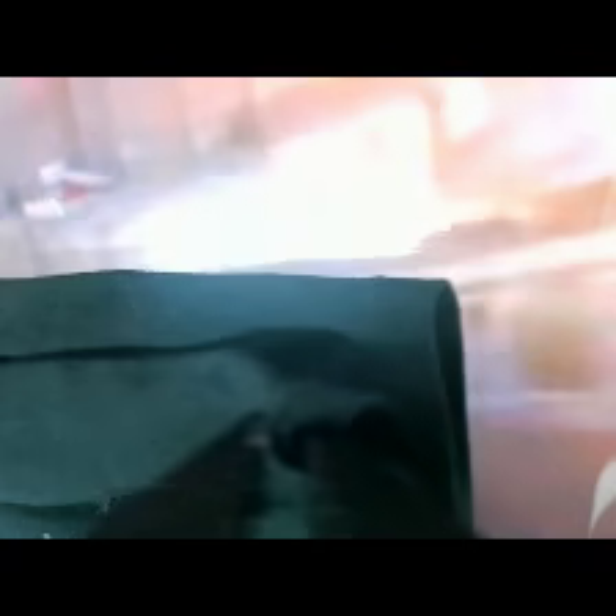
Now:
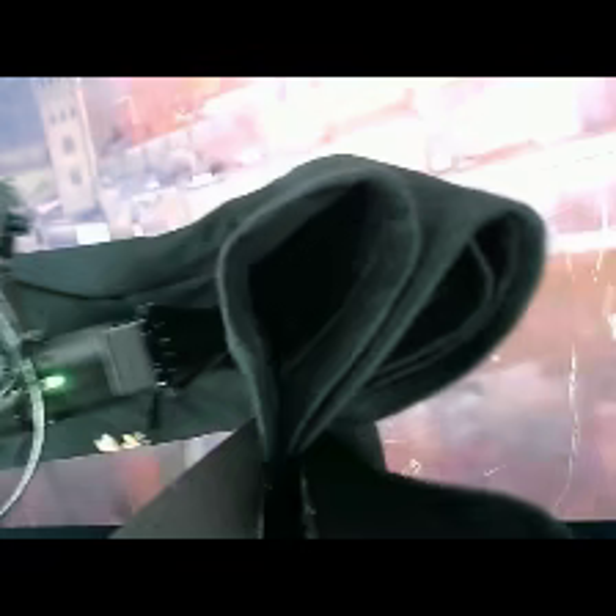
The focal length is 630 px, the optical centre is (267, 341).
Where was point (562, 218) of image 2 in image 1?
out of view
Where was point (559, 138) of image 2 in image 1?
out of view
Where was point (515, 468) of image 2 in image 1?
out of view
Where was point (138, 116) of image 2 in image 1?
out of view
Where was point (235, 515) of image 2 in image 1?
on the gripper
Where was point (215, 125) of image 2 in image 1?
out of view
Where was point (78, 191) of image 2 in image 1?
out of view
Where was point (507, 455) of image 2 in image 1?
out of view
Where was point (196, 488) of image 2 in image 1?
on the gripper
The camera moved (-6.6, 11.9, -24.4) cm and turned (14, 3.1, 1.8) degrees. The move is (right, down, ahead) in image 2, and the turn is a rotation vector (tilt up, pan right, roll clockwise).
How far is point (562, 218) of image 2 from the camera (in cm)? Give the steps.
In image 1: out of view, so can't triangulate
Estimated depth: about 39.4 cm
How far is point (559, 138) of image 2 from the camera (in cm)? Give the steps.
In image 1: out of view, so can't triangulate
Estimated depth: about 38.8 cm
